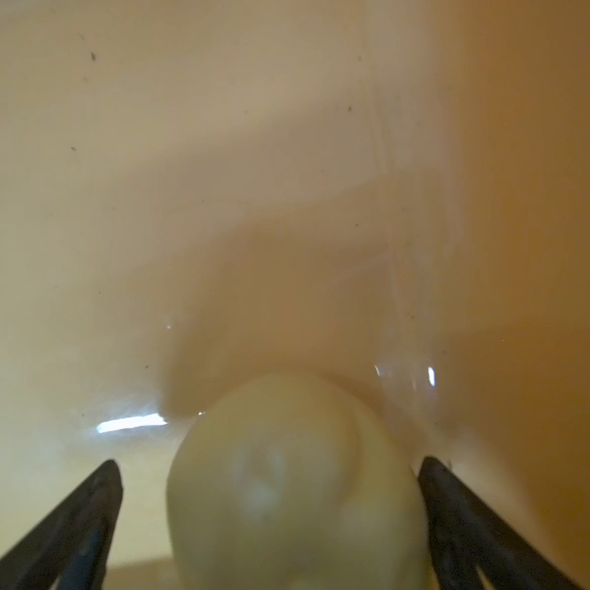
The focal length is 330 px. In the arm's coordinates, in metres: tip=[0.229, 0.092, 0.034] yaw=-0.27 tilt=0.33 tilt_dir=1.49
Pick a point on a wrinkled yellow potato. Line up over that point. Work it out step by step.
Wrinkled yellow potato: pixel (296, 509)
Going straight down, the gripper lands at: (274, 479)
Offset right in the picture ~ 0.006 m
Offset up in the picture ~ 0.007 m (measured parallel to the ground, though from here the point appears below the landing spot)
Picture right, in the arm's axes = (cos(yaw), sin(yaw)) = (cos(-0.27), sin(-0.27)) = (0.964, -0.267)
Picture up, in the arm's axes = (-sin(yaw), cos(yaw)) = (0.267, 0.964)
Move = offset right * picture right + offset up * picture up = 0.006 * (0.964, -0.267) + 0.007 * (0.267, 0.964) = (0.008, 0.005) m
New position = tip + move = (0.229, 0.092) + (0.008, 0.005) = (0.237, 0.097) m
Length of the move = sqrt(0.008**2 + 0.005**2) = 0.009 m
Lined up to begin with (within 0.02 m)? 0.009 < 0.02, so yes
